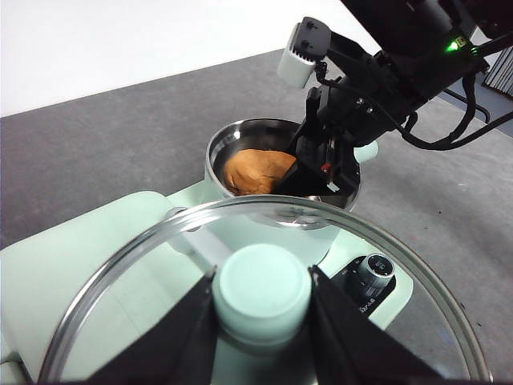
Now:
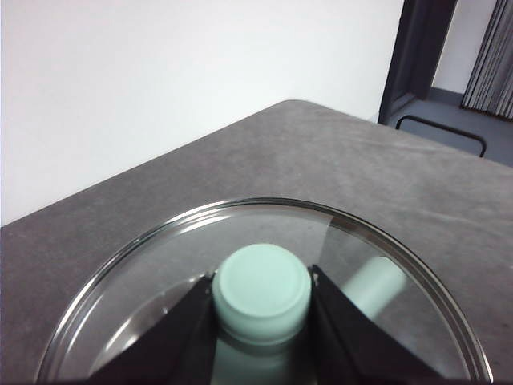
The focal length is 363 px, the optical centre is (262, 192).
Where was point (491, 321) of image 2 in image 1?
[433, 208]
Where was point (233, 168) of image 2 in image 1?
[270, 84]
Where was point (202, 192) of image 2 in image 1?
[246, 97]
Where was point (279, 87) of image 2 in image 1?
hidden
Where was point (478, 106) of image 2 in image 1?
[499, 87]
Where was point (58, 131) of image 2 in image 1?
[151, 28]
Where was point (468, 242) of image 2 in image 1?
[434, 164]
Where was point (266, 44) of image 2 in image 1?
out of view
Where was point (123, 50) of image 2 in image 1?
out of view
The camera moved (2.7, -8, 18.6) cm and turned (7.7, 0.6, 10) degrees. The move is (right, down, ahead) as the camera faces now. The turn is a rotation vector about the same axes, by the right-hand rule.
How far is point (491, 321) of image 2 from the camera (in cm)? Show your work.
In image 1: (433, 208)
Lens distortion: small
Without the rotation = (433, 208) rotated by (-7.7, -0.6, -10) degrees = (434, 227)
Disparity in y = 227 - 321 = -94 px
Pixels from centre = 227 - 192 = 35 px
Depth = (focal length · move down - pixels from centre · move ahead) / disparity = (363 · (-8) - 35 · 18.6) / (-94) = (-2904 - 651) / (-94) = -3555 / (-94) = 37.8 cm
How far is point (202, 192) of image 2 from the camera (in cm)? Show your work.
In image 1: (246, 97)
Lens distortion: small
Without the rotation = (246, 97) rotated by (-7.7, -0.6, -10) degrees = (231, 152)
Disparity in y = 152 - 192 = -40 px
Pixels from centre = 152 - 192 = -40 px
Depth = (focal length · move down - pixels from centre · move ahead) / disparity = (363 · (-8) - (-40) · 18.6) / (-40) = (-2904 - (-744)) / (-40) = -2160 / (-40) = 54.0 cm
